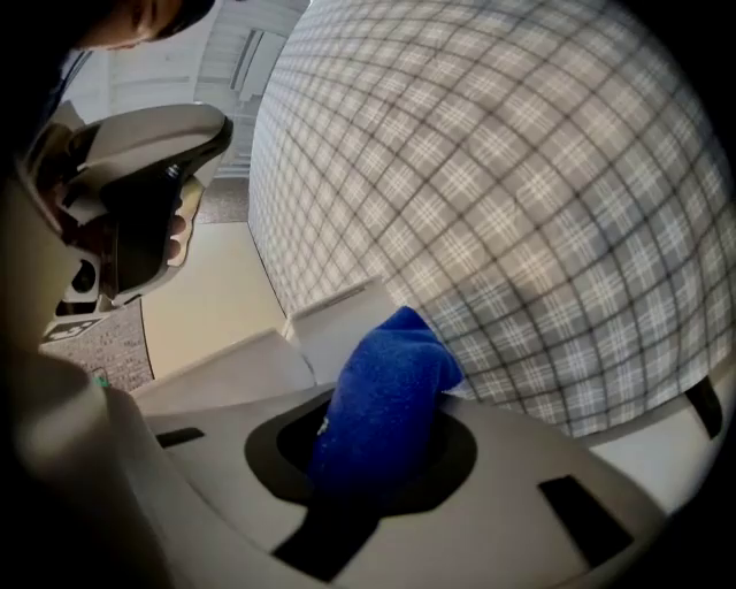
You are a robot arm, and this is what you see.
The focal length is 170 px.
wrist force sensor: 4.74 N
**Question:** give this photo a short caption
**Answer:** gripper view of blue cloth and plaid fabric

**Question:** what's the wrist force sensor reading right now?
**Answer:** the wrist force sensor reads 4.74 N.

**Question:** Estimate the distance between the camera and the spot at pixel (511, 390). I need it in m.
**Answer:** 0.227 m or so.

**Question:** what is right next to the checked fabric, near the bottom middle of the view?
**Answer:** a blue cloth is next to the checked fabric.

**Question:** Which has the larger distance to the camera, the spot at pixel (276, 216) or the spot at pixel (389, 132)?
**Answer:** The farther one is the spot at pixel (276, 216).

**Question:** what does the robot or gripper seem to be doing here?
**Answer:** handling a piece of fabric

**Question:** What's the distance from my viewpoint to the cloth at (384, 390), in m?
**Answer:** The camera is 0.070 m from the cloth at (384, 390).

**Question:** Need depth of the spot at pixel (274, 310) from the camera. I need it in m.
**Answer:** Around 1.089 m.

